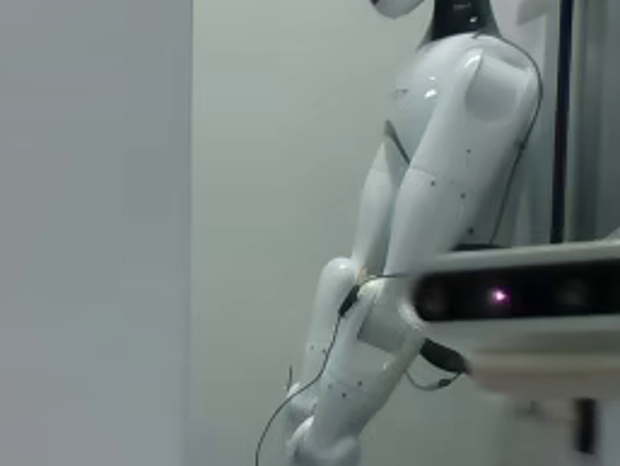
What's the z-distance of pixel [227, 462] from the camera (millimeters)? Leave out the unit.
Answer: 2627
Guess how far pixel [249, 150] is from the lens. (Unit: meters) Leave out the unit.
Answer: 2.586
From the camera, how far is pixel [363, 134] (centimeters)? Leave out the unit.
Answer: 259.4
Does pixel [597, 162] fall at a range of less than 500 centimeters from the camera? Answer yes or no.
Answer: yes
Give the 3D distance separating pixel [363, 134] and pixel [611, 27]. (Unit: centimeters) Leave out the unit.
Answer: 69.7
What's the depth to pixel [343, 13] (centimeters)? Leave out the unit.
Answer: 258.1
